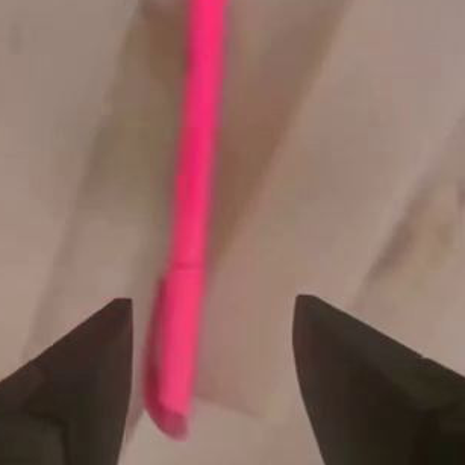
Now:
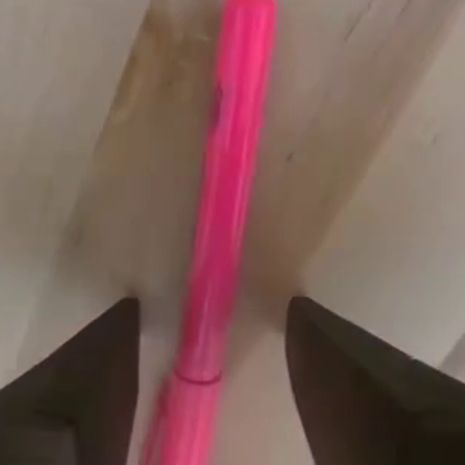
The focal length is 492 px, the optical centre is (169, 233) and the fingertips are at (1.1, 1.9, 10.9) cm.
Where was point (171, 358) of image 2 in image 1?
[164, 249]
